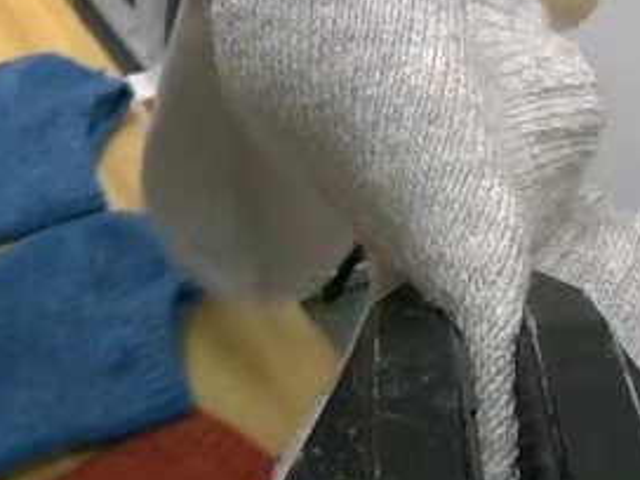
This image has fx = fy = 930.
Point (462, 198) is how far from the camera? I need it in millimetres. 81
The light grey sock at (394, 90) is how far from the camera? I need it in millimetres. 87
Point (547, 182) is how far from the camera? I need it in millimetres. 100
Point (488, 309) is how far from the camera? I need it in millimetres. 77
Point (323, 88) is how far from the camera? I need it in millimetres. 91
